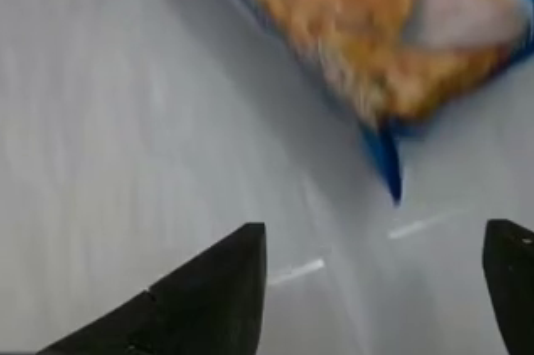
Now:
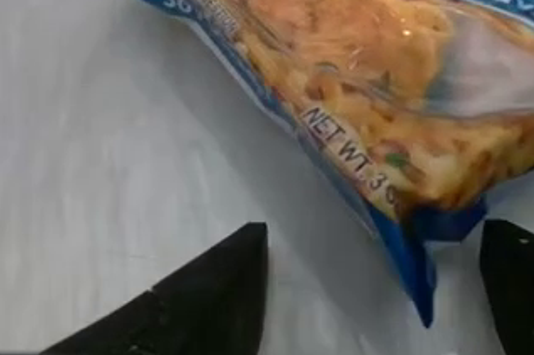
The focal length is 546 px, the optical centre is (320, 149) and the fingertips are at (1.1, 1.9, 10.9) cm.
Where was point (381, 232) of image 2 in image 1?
[365, 138]
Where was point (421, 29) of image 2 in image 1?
out of view
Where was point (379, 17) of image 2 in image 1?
out of view
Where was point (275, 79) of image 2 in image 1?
[283, 19]
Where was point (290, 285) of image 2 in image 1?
[284, 173]
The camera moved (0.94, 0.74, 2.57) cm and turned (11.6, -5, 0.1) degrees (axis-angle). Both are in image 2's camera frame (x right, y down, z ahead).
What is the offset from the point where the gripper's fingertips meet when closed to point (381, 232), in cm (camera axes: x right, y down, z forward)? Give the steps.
In image 1: (365, 138)
Lens distortion: small
Corrected for the turn = (365, 138) rotated by (-11.6, 5, -0.1) degrees = (415, 250)
Parallax in x = 415 - 381 = 34 px
Pixels from centre = 415 - 320 = 95 px
Depth = (focal length * move right - pixels from centre * move ahead) / parallax = (546 * 0.94 - 95 * 2.57) / 34 = (513.24 - 244.15) / 34 = 269.09 / 34 = 7.9 cm
Right of the camera = (x - centre x) * depth / focal length = (381 - 320) * 7.9 / 546 = 0.9 cm
Down from the camera = (y - centre y) * depth / focal length = (232 - 149) * 7.9 / 546 = 1.2 cm
From the fingertips = (right, down, depth) - fingertips = (0.9, 1.2, 7.9) - (1.1, 1.9, 10.9) = (-0.2, -0.7, -3.0) cm
Would closing now pinch that exact spot? maybe
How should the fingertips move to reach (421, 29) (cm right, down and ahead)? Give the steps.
In image 1: out of view, so can't triangulate
Estimated depth: about 9.9 cm
Right of the camera = (x - centre x) * depth / focal length = (421 - 320) * 9.9 / 546 = 1.8 cm
Down from the camera = (y - centre y) * depth / focal length = (29 - 149) * 9.9 / 546 = -2.2 cm
From the fingertips = (right, down, depth) - fingertips = (1.8, -2.2, 9.9) - (1.1, 1.9, 10.9) = (0.7, -4.1, -1.0) cm
Would closing now pinch that exact spot? no
